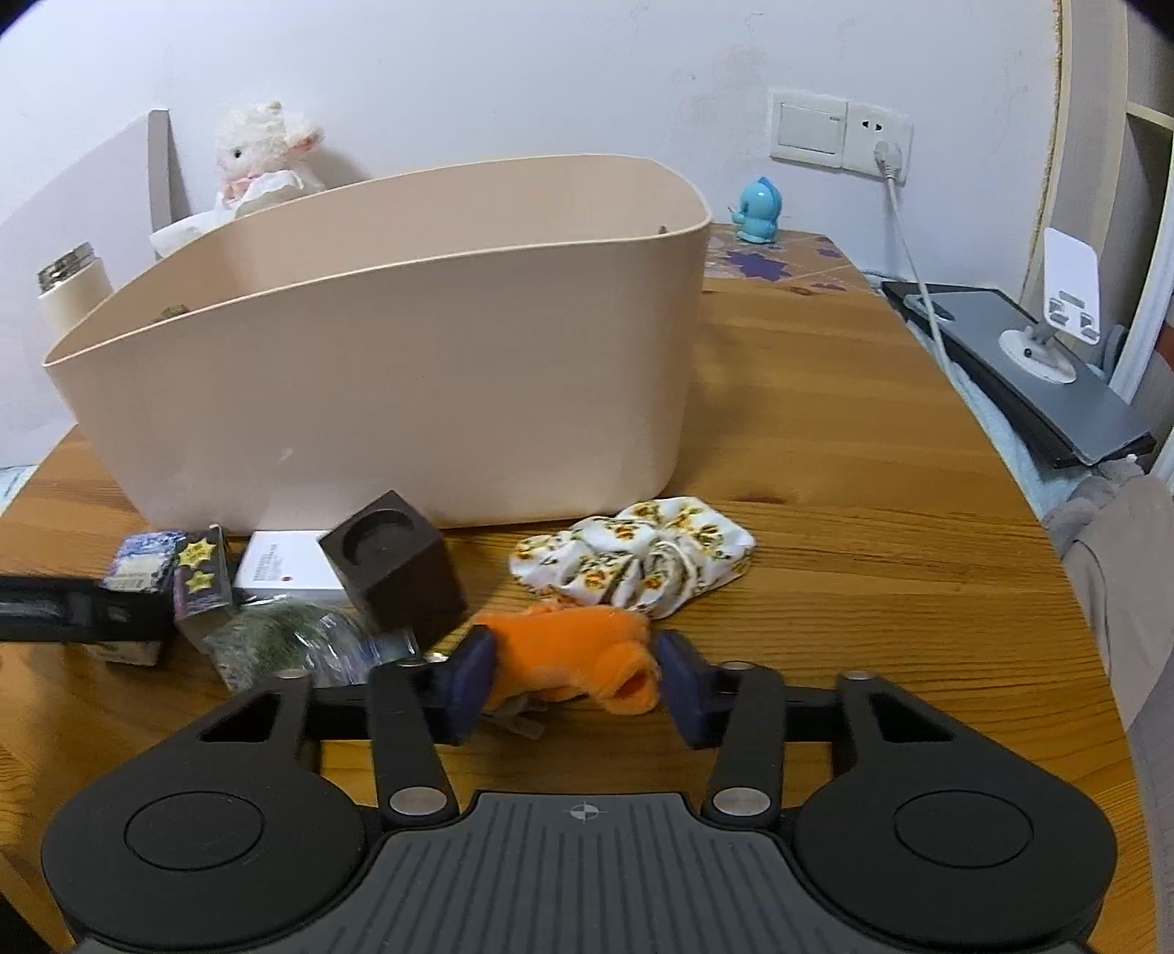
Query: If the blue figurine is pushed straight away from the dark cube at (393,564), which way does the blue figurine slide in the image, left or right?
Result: right
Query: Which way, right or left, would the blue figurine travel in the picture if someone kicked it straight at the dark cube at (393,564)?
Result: left
